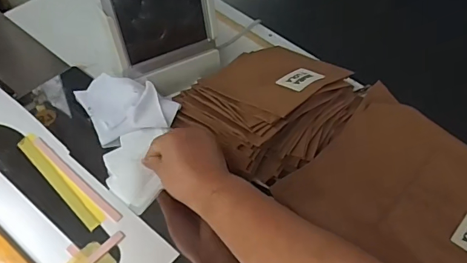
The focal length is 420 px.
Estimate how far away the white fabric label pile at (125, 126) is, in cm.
55.3
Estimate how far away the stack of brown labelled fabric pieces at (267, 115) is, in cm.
58.9
